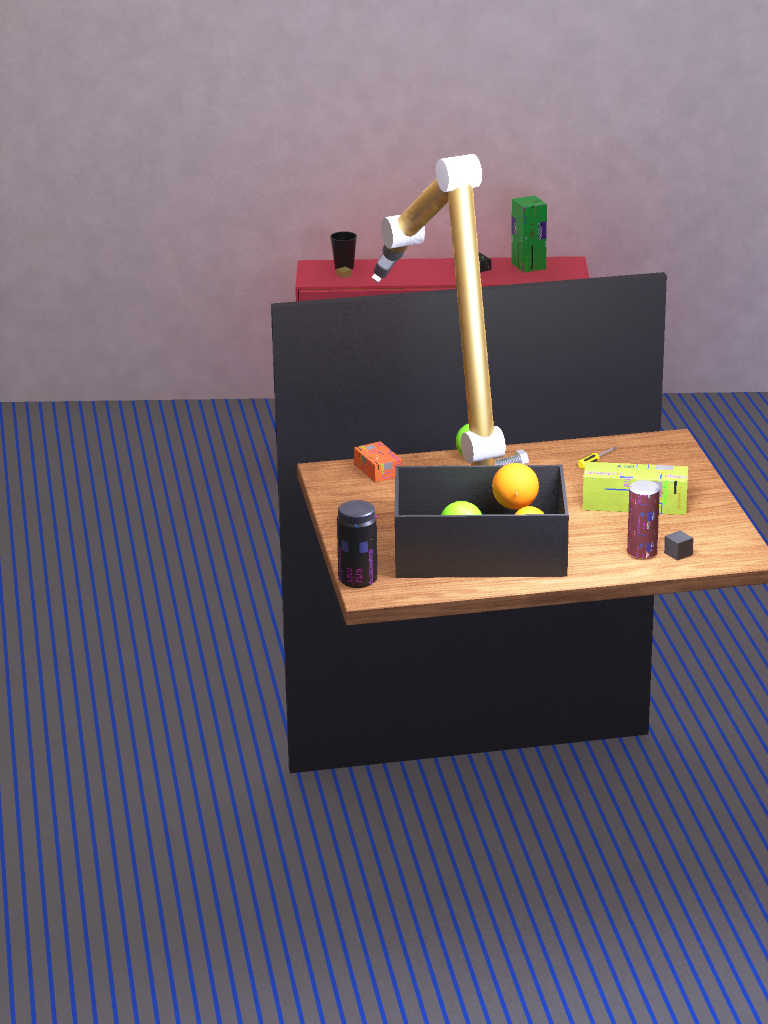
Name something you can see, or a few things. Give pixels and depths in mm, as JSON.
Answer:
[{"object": "can", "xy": [643, 519], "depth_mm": 4284}, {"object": "jar", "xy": [357, 544], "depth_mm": 4201}]

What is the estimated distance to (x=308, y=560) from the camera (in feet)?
16.540

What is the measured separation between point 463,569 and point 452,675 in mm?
990

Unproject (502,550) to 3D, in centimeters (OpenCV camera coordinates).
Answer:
(20.6, 6.7, 425.0)

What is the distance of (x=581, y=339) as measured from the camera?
492.5 centimetres

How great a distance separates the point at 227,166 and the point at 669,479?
2593 mm

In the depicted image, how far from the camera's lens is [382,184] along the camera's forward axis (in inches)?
264.57

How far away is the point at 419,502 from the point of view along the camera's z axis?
14.525 ft

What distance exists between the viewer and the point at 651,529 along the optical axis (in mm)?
4296

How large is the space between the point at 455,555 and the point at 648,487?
35.8 cm

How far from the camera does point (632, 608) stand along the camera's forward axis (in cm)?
523.0

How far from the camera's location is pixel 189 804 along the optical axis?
16.946 feet

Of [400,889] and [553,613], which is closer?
[400,889]

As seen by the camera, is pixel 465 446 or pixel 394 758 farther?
pixel 394 758

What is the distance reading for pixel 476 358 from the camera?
439.6 centimetres

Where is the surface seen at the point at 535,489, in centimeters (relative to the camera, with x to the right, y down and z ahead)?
(26.7, -4.0, 431.7)

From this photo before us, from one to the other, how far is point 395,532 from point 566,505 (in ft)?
0.987

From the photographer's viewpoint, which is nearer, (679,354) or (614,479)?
(614,479)
